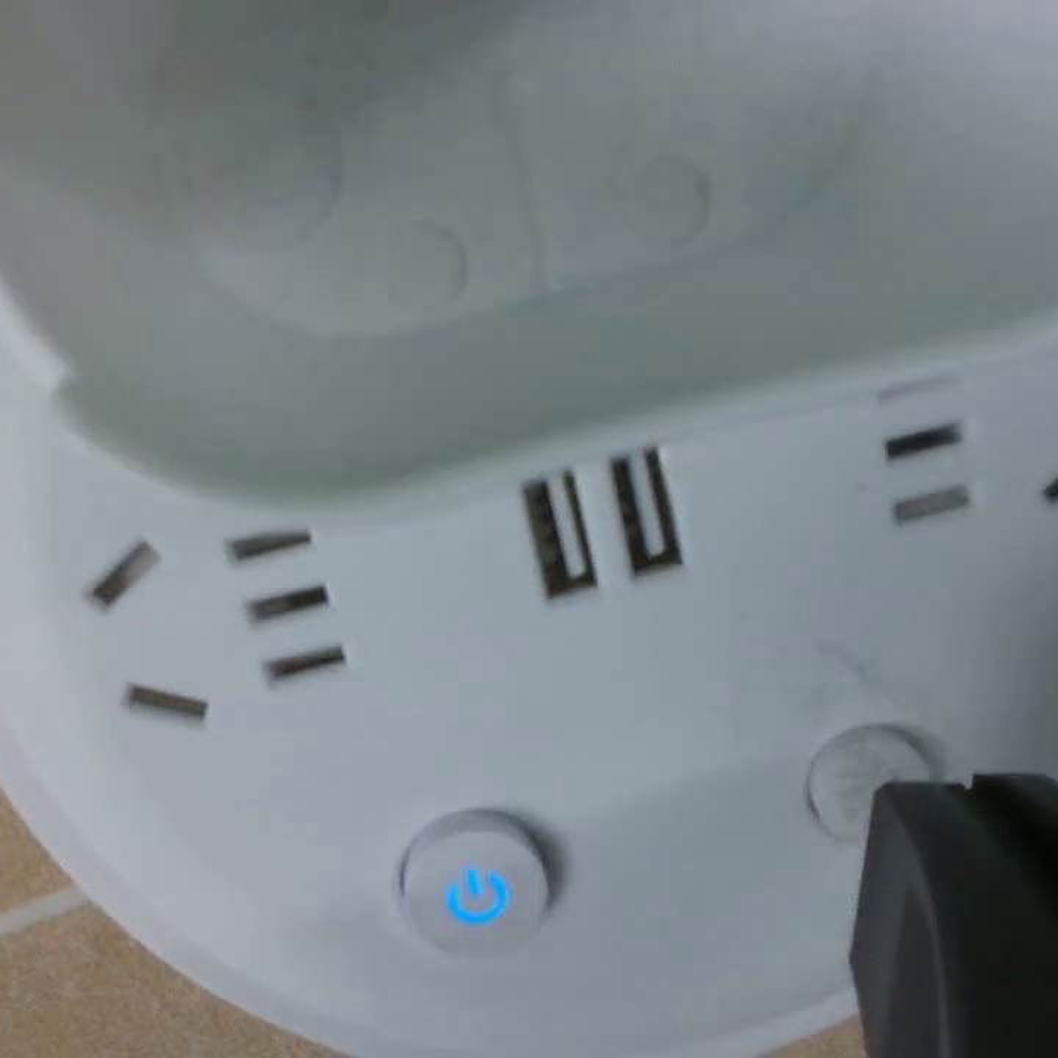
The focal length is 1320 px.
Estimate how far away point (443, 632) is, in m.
0.136
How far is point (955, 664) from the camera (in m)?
0.142
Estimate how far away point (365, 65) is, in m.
0.126
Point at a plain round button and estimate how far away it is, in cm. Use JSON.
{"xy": [848, 773], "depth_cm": 14.3}
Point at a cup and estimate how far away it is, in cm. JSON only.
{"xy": [548, 219], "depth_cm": 12.8}
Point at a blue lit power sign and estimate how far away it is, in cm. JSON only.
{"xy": [476, 882], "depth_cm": 14.3}
